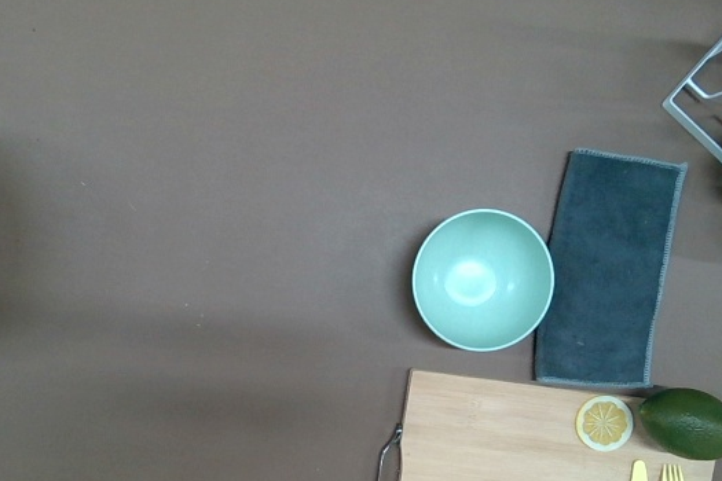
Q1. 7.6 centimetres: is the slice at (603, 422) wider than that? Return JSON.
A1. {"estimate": false}

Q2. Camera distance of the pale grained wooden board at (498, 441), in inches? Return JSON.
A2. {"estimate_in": 21.6}

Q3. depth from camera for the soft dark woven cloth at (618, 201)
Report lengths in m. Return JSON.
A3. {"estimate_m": 0.537}

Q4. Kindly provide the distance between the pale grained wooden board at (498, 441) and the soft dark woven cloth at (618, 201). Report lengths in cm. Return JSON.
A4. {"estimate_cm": 27.4}

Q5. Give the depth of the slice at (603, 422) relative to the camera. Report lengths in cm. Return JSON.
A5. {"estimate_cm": 54.6}

